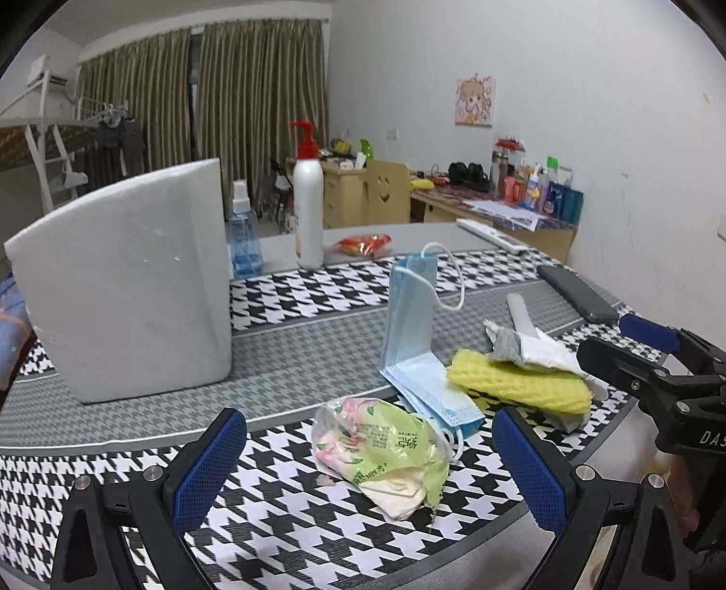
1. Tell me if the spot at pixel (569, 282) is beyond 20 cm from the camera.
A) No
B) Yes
B
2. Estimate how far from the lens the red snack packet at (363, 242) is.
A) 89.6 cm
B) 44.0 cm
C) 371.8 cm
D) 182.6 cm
B
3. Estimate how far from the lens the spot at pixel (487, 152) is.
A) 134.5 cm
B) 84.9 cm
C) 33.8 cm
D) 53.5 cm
A
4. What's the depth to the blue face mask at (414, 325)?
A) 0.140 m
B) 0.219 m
B
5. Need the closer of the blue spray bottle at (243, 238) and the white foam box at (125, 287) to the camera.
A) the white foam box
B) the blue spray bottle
A
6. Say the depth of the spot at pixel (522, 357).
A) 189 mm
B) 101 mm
A
